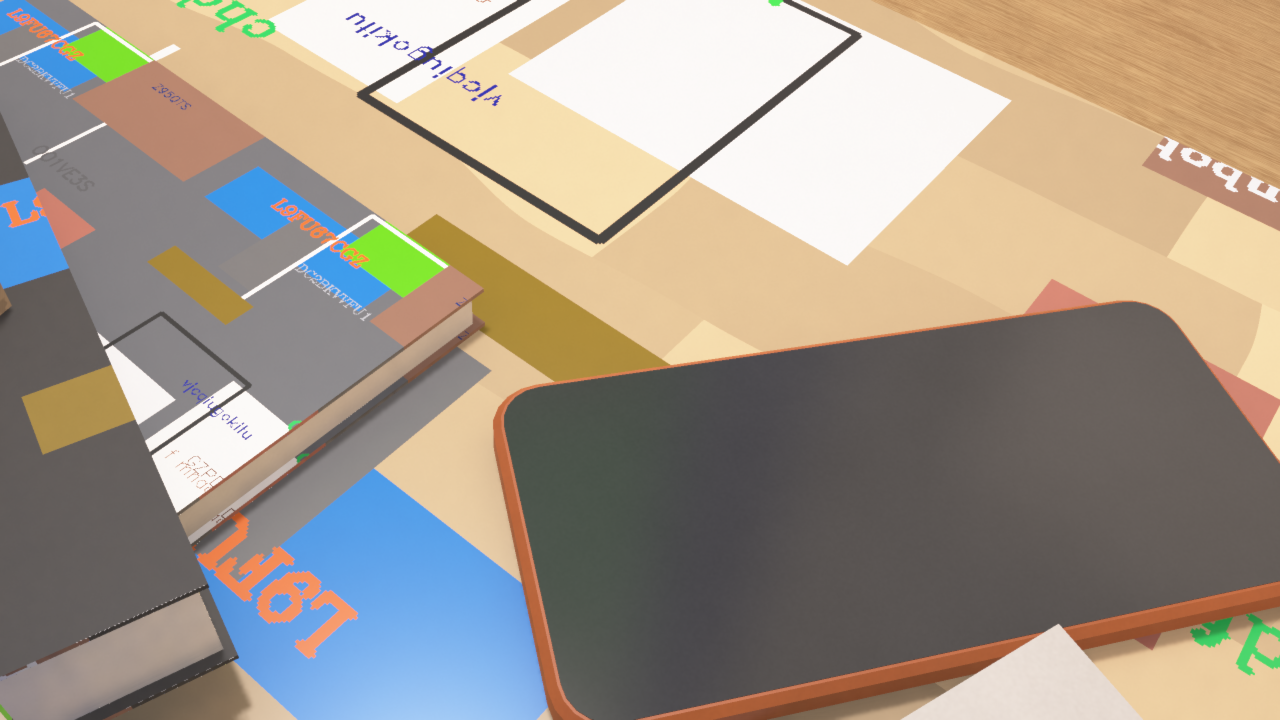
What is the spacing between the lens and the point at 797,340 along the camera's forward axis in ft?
0.78

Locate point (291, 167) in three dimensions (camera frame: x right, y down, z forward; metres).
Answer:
(-0.075, -0.042, 0.244)

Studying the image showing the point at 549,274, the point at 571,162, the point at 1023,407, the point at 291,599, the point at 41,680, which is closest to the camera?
the point at 41,680

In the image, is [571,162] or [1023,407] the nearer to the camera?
[1023,407]

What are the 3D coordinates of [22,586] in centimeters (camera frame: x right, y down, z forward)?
(-8.3, 3.0, 15.2)

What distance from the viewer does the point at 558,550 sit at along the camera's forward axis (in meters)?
0.19

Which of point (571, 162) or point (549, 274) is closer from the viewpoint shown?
point (549, 274)

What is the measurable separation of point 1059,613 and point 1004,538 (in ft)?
0.05

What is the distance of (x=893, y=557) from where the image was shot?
0.20m

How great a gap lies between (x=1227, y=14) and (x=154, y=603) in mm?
1711

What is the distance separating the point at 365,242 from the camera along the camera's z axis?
0.758 ft

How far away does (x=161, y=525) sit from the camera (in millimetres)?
159

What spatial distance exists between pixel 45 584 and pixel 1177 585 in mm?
179

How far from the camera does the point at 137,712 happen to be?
0.576 feet

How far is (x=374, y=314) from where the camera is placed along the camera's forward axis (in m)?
0.22

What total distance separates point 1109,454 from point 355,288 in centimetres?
14.9

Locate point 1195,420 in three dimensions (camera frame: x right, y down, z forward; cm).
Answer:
(10.9, 1.2, 22.1)

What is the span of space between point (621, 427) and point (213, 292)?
0.275 feet

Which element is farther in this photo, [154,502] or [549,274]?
[549,274]

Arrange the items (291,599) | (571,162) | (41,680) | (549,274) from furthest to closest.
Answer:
(571,162) → (549,274) → (291,599) → (41,680)

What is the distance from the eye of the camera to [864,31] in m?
0.32

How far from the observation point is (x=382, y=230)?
0.767 ft

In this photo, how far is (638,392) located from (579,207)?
6.3cm
